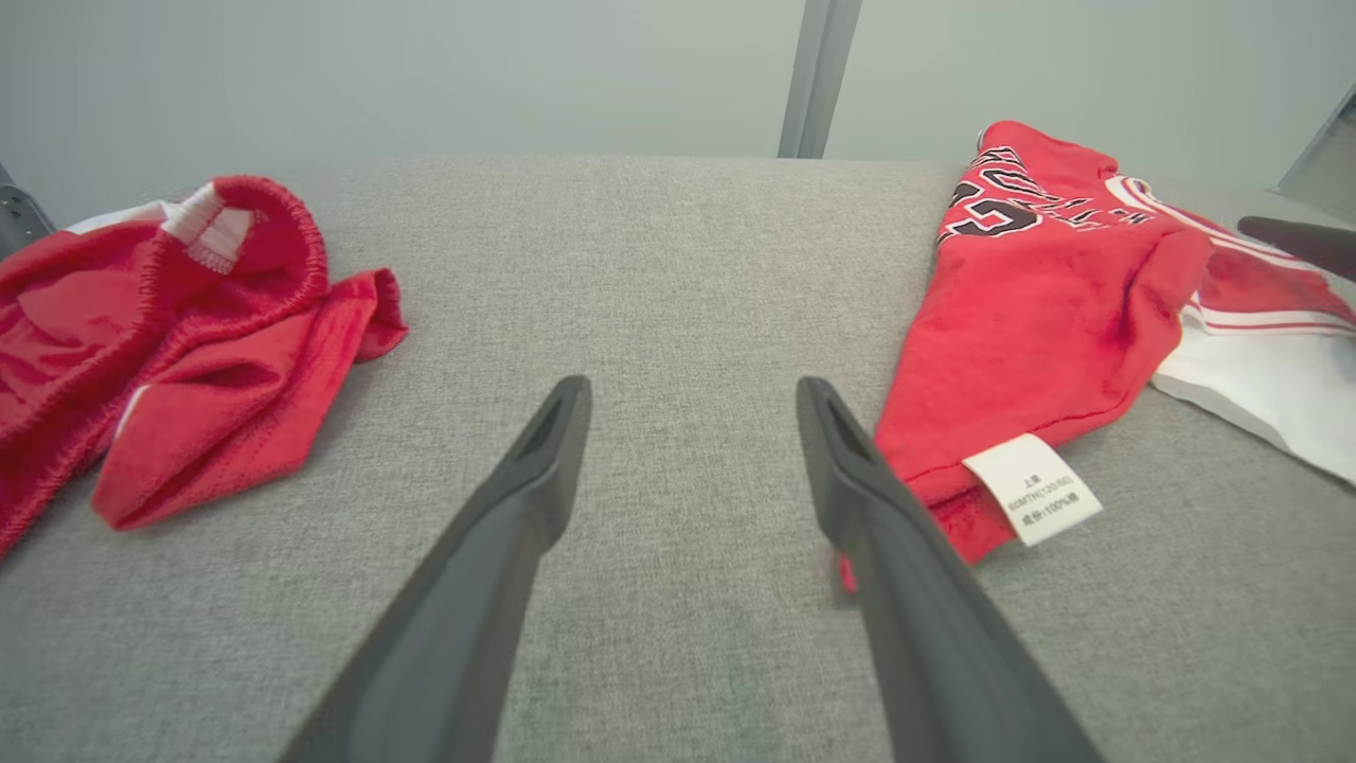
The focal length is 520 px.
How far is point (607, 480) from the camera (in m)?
0.174
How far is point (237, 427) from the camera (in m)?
0.154
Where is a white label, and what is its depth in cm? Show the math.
Pixel: (1047, 501)
Edge pixels: (1002, 507), (1064, 461)
Span in the image = √((1064 − 1002)² + (507 − 461)²) = 77 px
Real span ≈ 2.4 cm
Distance = focal length × real span ÷ span in the image = 520 × 2.4 ÷ 77 = 16.2 cm
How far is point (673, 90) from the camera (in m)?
0.641
